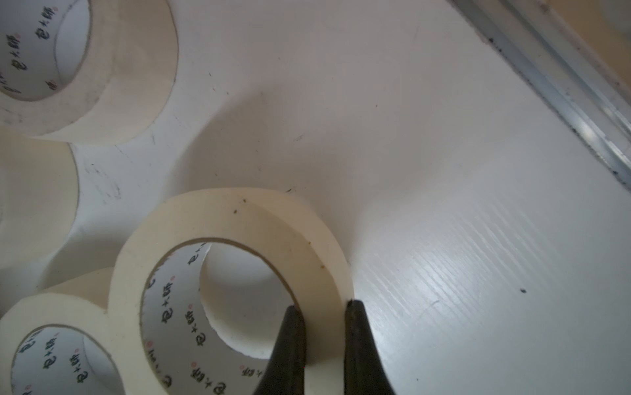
Q1. Camera-to-white tabletop @ 471,266 range (centimeters)? Leave out the unit.
A1. 13.6

Q2. Which of point 198,263 or point 56,83 is the shorter distance from the camera?
A2. point 198,263

Q3. How far apart are point 396,17 and point 156,304 in real space, point to point (centimeters)? Leave out the unit.
A3. 19.7

